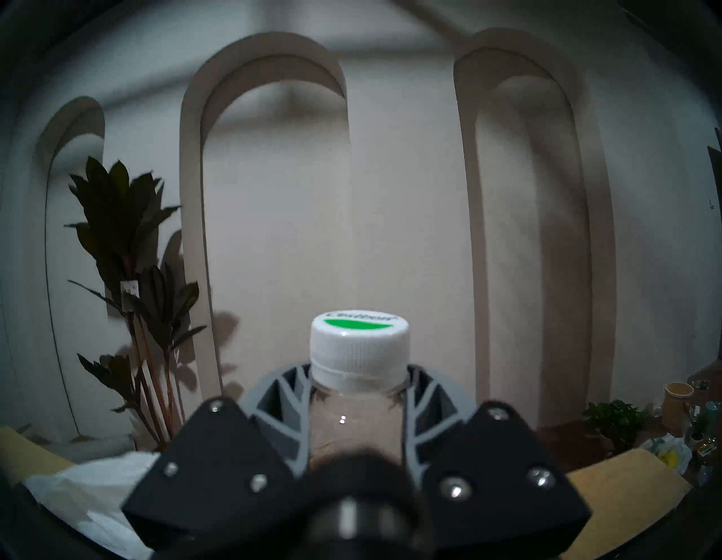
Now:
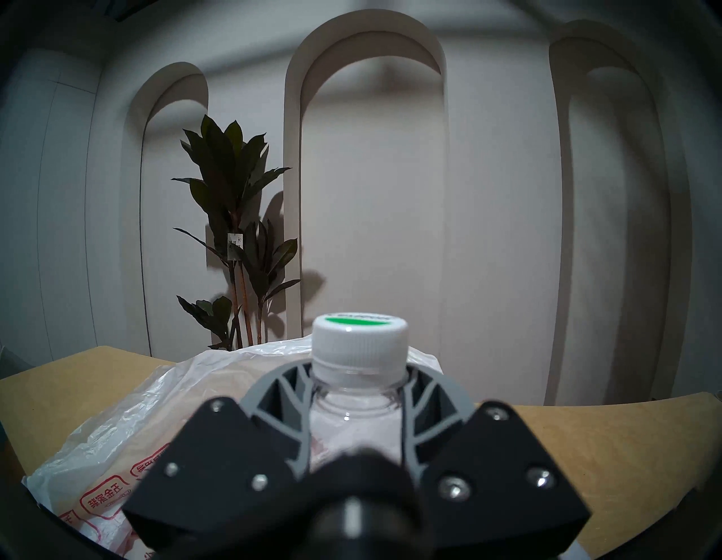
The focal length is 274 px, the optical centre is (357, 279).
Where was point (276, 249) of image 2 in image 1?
[177, 294]
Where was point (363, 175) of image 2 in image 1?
[270, 206]
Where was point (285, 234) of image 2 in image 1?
[187, 277]
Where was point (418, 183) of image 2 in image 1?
[328, 211]
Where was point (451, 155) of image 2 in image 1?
[355, 182]
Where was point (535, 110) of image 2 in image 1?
[438, 130]
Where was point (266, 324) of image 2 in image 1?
[176, 376]
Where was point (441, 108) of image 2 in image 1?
[346, 132]
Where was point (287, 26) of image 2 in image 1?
[184, 54]
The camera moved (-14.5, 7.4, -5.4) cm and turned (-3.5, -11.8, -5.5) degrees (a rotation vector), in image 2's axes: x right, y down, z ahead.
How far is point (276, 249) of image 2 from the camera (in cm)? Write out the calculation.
Match in image 1: (177, 294)
Lens distortion: too large to triangulate
Depth ~ 139.1 cm
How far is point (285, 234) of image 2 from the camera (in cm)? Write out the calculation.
Match in image 1: (187, 277)
Lens distortion: too large to triangulate
Depth ~ 140.5 cm
